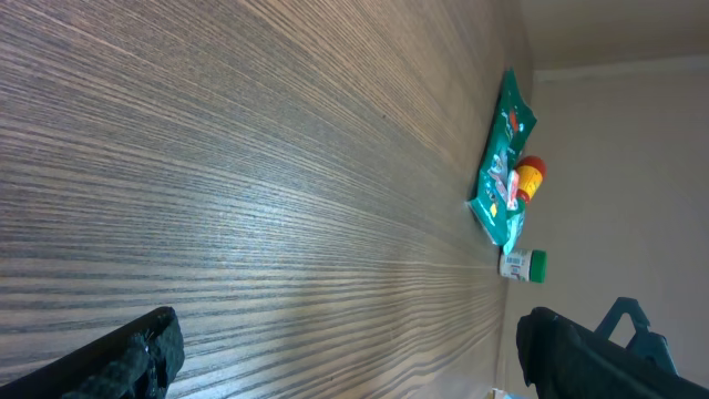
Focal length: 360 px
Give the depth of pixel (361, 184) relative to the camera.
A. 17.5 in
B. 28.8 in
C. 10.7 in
C. 10.7 in
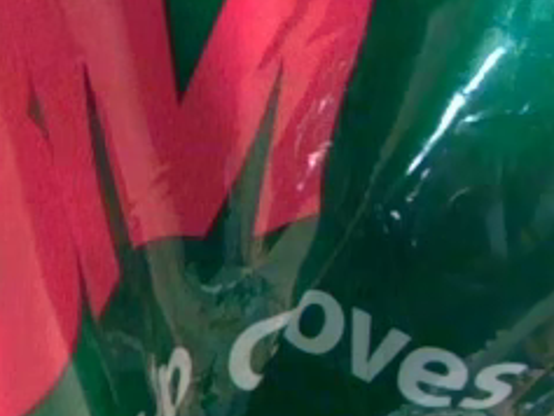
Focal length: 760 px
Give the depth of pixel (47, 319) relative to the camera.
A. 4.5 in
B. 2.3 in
B. 2.3 in
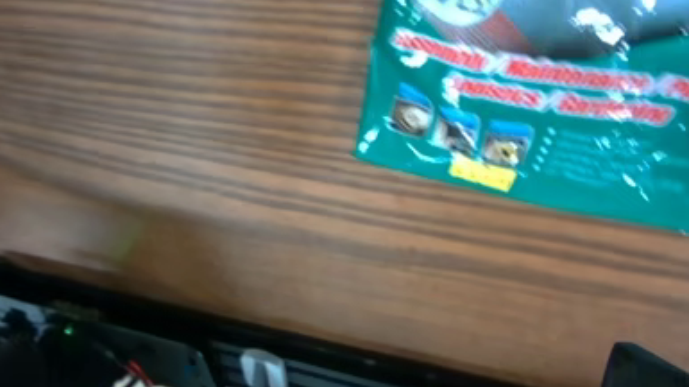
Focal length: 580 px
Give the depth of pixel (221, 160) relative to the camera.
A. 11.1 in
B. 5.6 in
A. 11.1 in
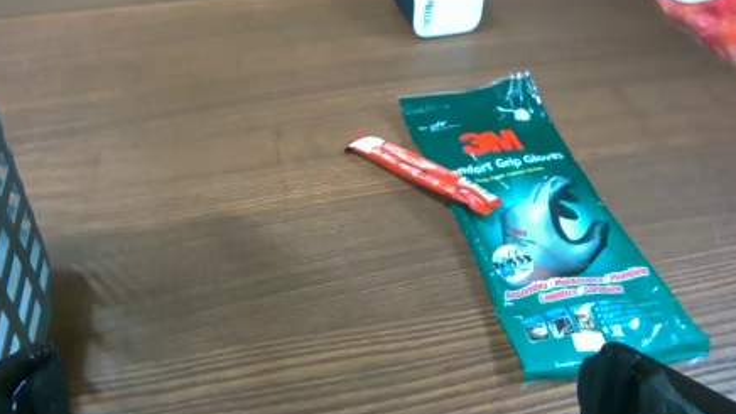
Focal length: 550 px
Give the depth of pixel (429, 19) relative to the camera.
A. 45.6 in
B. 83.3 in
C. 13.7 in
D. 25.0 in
D. 25.0 in
